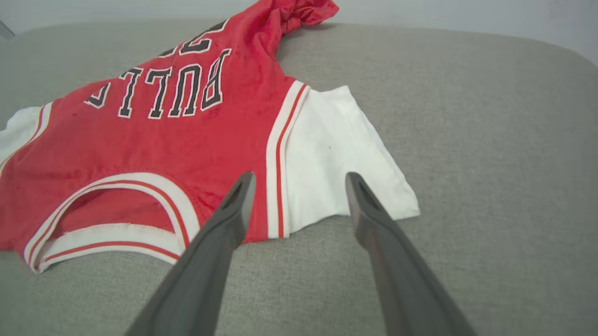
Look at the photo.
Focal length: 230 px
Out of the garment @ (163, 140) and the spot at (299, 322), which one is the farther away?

Probably the garment @ (163, 140).

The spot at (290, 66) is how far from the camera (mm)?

Looks like 277 mm.

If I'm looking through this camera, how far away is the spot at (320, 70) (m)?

About 0.27 m.

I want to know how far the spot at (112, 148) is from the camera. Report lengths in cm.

Somewhere near 21 cm.

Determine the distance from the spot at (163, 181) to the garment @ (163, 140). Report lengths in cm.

roughly 4 cm

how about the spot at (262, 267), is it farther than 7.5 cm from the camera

Yep

